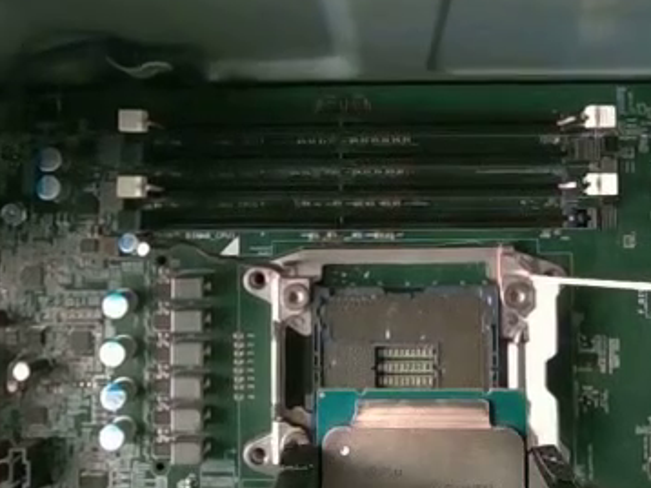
[request] Less than 6.1 in between the lens and the spot at (x=122, y=95)?
[reply] No
[request] the camera and the spot at (x=131, y=39) less than 10 in apart?
[reply] Yes
[request] From this vantage point, how far off is the spot at (x=451, y=97) in inches?
[reply] 9.0
[request] How far is the spot at (x=277, y=350) from me, looking through this camera in inches?
[reply] 9.1
[request] From where this photo was taken, how far away is the spot at (x=4, y=323) in inches?
[reply] 9.6
[request] How much distance separates the camera from the spot at (x=222, y=142) in inches?
[reply] 9.3
[request] how far apart the spot at (x=222, y=142) and the spot at (x=650, y=412)
(in inches)
[reply] 6.4
[request] How much distance lies between the spot at (x=451, y=97) and the spot at (x=131, y=39), point to point in inches?
[reply] 3.9
